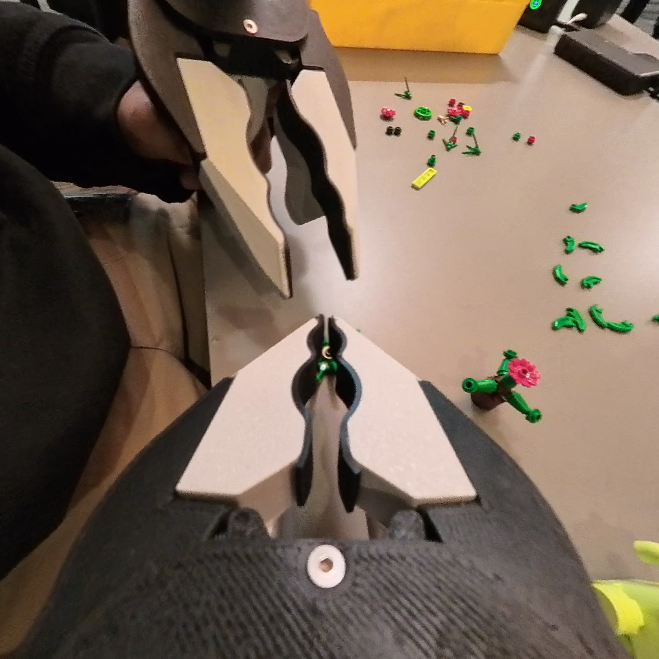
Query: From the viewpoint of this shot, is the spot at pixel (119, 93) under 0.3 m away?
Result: yes
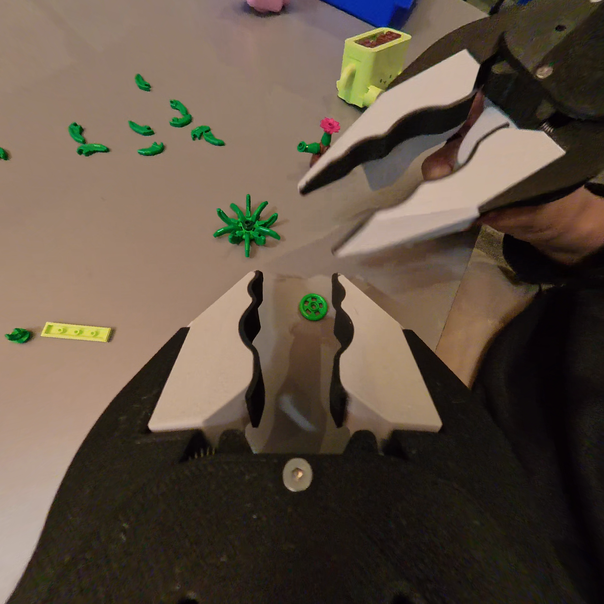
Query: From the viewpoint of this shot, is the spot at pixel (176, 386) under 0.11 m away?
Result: yes
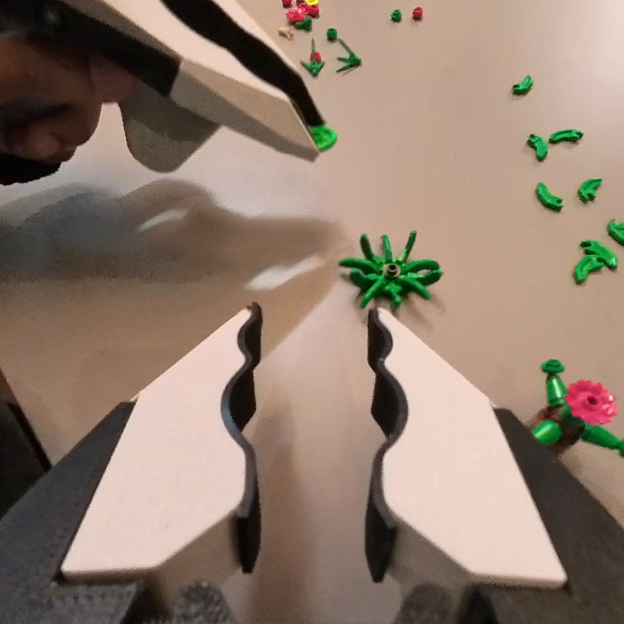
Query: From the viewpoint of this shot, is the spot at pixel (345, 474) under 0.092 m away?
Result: no
